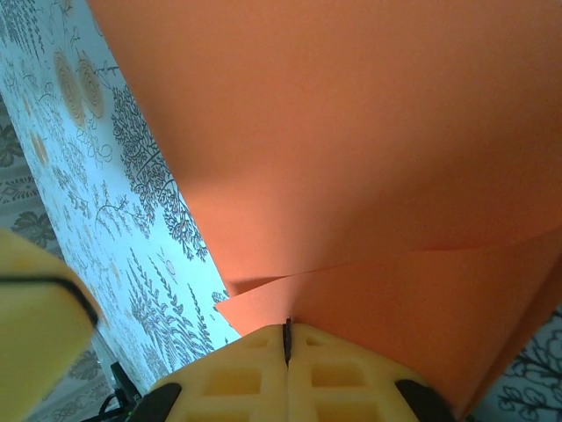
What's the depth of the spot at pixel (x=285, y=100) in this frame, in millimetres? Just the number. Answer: 67
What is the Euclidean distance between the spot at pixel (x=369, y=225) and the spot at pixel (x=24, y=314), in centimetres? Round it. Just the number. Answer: 7
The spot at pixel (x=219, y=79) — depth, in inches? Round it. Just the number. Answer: 3
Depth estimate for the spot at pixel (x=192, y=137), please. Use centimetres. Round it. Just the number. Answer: 10
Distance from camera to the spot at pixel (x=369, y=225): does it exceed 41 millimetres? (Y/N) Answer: Y
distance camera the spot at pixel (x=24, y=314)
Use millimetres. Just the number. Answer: 64
